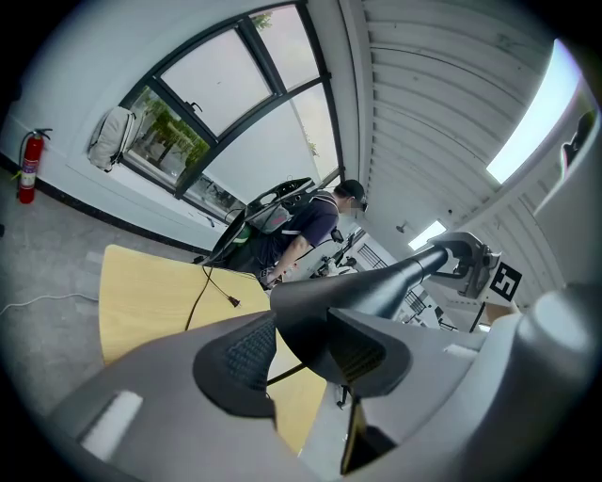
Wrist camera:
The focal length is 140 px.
### Point x=197, y=230 — depth?
Roughly 1.3 meters from the viewpoint.

### Point x=204, y=170 — depth?
Roughly 1.2 meters from the viewpoint.

### Point x=190, y=289 — depth?
Roughly 0.3 meters from the viewpoint.

### Point x=239, y=113 — depth?
Roughly 1.0 meters from the viewpoint.

### Point x=379, y=129 — depth?
Roughly 1.6 meters from the viewpoint.

### Point x=250, y=292 — depth?
Roughly 0.6 meters from the viewpoint.

